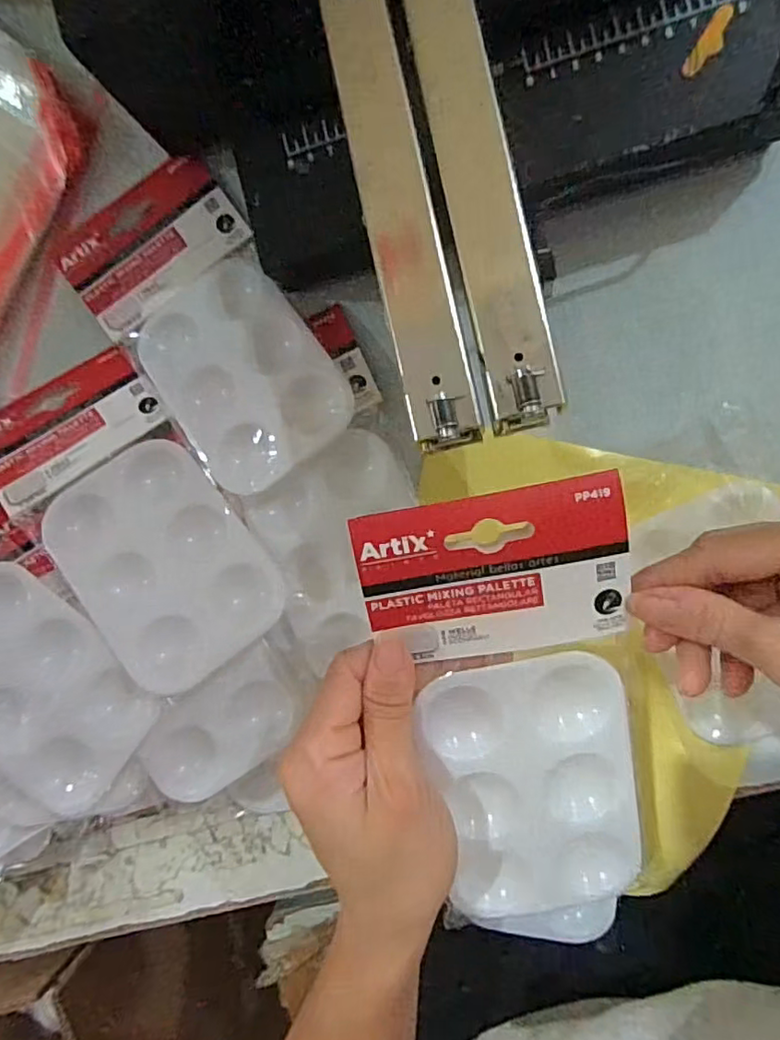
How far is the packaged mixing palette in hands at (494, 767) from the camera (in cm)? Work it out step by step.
Edges: (488, 494), (568, 941)
Physical span ≈ 18.5 cm
Span in pixels = √((568 − 488)² + (941 − 494)²) = 454 px
Focal length ≈ 600 px
Distance = focal length × physical span / span in pixels = 600 × 18.5 / 454 = 24.4 cm
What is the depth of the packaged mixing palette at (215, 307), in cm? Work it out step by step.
Edges: (124, 195), (313, 452)
Physical span ≈ 17.3 cm
Span in pixels = √((313 − 124)² + (452 − 195)²) = 319 px
Distance = focal length × physical span / span in pixels = 600 × 17.3 / 319 = 32.5 cm
